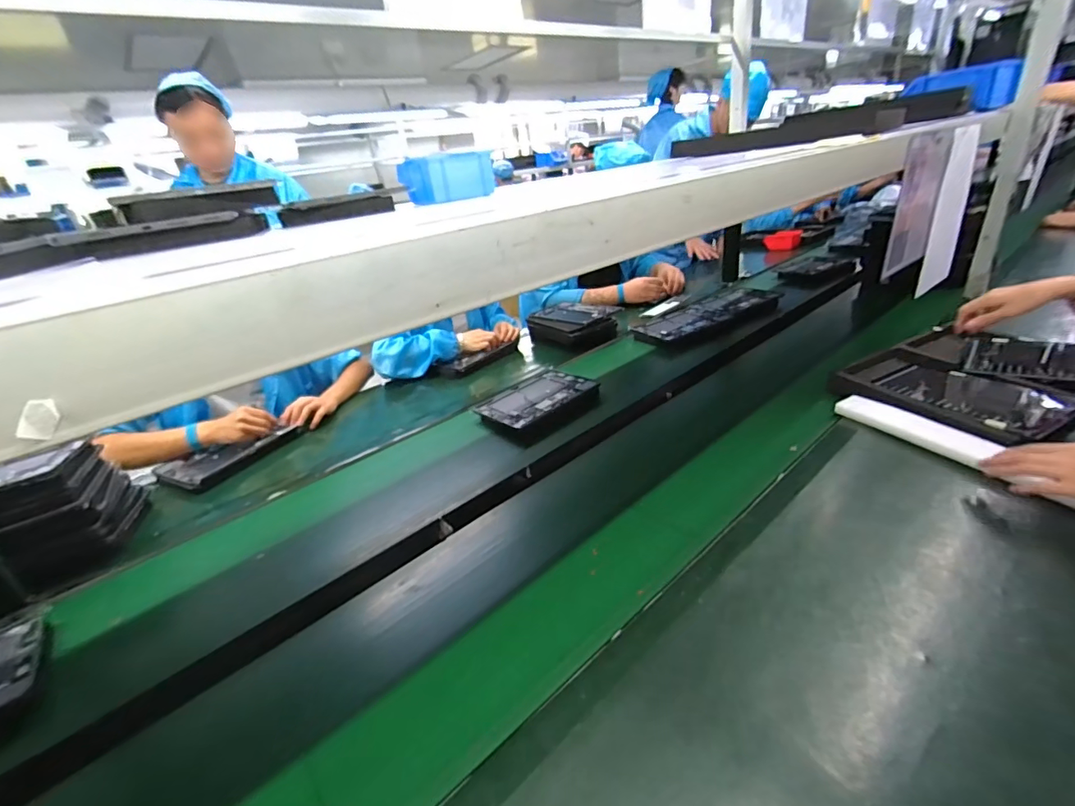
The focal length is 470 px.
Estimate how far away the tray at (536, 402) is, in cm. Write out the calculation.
Edges: (489, 425), (589, 379)
Real size: about 25.4 cm
Size in the image = sqrt((589 - 489)^2 + (425 - 379)^2) = 110 px
Distance = focal length * real size / size in the image = 470 * 25.4 / 110 = 108.5 cm
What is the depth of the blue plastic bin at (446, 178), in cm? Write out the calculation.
Edges: (398, 181), (492, 166)
Real size: about 15.3 cm
Size in the image = sqrt((492 - 398)^2 + (181 - 166)^2) = 95 px
Distance = focal length * real size / size in the image = 470 * 15.3 / 95 = 75.7 cm
